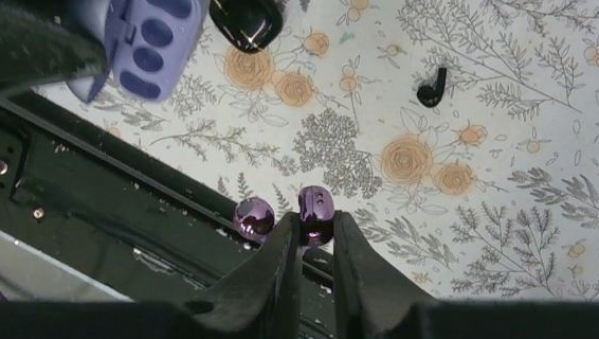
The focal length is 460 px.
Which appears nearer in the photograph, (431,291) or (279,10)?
(279,10)

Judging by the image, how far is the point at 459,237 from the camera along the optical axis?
0.383 m

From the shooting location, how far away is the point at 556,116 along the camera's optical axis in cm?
33.4

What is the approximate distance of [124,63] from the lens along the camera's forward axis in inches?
7.62

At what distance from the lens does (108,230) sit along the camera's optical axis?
1.451 ft

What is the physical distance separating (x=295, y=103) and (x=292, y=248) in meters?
0.266

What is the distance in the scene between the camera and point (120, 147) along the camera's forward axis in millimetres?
413

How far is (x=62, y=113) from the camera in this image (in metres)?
0.412

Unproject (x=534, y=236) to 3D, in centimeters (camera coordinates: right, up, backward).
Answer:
(19.5, -5.6, -37.0)

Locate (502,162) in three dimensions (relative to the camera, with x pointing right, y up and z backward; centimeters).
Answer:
(16.0, 0.5, -35.4)

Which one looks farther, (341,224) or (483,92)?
(483,92)

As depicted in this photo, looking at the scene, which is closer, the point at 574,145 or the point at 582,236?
the point at 574,145

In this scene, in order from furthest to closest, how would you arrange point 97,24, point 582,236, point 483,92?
1. point 582,236
2. point 483,92
3. point 97,24

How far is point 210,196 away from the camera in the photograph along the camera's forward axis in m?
0.414

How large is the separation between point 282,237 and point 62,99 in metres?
0.360

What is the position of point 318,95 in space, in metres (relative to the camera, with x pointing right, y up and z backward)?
(0.015, 0.058, -0.363)

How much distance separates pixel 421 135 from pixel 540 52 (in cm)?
10.3

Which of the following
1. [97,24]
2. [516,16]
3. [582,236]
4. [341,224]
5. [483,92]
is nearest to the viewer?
[341,224]

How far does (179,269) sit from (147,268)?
0.107 ft

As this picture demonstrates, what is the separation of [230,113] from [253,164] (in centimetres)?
4.7

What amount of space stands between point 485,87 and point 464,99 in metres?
0.017

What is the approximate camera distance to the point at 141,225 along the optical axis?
1.427 feet

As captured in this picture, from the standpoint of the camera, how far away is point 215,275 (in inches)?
17.29
